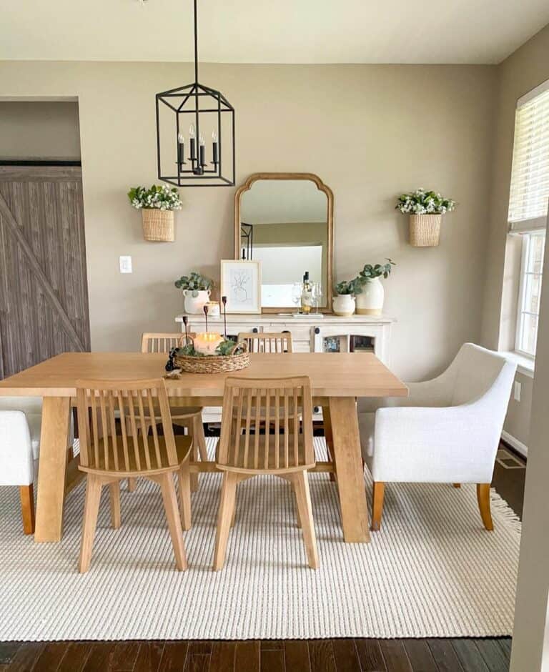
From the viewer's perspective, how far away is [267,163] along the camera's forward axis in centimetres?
412

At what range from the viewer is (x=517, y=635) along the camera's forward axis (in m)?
1.35

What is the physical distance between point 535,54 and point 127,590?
3.92 metres

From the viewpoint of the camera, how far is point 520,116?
12.0ft

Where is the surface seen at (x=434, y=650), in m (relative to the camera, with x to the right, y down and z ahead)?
(0.55, 1.08, 1.78)

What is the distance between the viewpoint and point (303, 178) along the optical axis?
162 inches

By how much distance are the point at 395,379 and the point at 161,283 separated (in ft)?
8.03

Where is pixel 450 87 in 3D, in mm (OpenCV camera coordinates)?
(1372, -1934, 4035)

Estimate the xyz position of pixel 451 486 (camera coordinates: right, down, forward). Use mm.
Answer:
(1020, 868, 2988)

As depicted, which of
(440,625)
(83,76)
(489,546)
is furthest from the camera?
(83,76)

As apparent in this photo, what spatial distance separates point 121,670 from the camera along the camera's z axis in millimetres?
1679

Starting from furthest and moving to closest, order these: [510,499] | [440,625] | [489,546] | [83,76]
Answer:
[83,76] > [510,499] > [489,546] > [440,625]

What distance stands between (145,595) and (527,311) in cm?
310

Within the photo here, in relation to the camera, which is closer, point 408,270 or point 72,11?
point 72,11

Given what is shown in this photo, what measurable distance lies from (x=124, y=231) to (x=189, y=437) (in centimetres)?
229

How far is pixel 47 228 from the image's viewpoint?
181 inches

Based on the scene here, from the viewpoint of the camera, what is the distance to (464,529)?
8.27 ft

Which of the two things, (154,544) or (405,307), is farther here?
(405,307)

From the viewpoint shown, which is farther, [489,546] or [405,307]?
[405,307]

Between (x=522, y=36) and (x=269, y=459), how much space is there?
10.7 ft

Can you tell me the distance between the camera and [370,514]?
8.71 feet

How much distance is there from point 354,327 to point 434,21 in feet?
6.79

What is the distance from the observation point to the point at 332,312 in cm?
422
